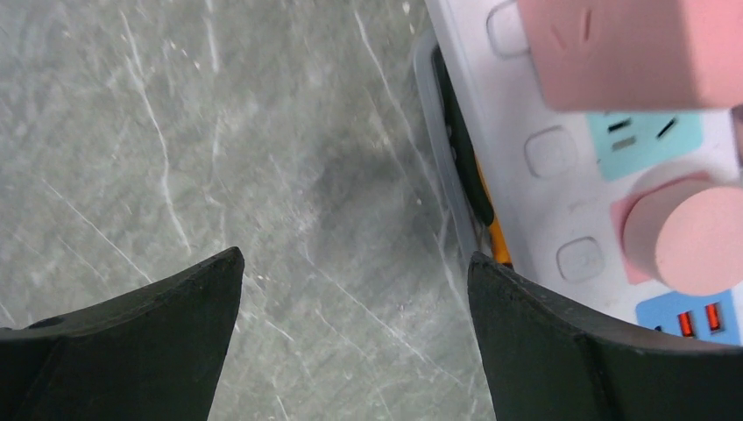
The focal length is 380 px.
Operator: Suppose the pink plug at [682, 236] was accidentally set down in the white power strip's spot. To return it, should it go left or right in this view?
Robot: right
Operator: If this photo were printed on thin paper and held up to a light, would the pink plug look to the left or right of the white power strip when seen from the front?
Robot: right
Operator: Relative to the blue cube socket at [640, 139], is steering to the left a move away from or toward it?
Robot: away from
Operator: Which way should the blue cube socket slide to get farther from the centre of the photo, left or right?
Robot: right
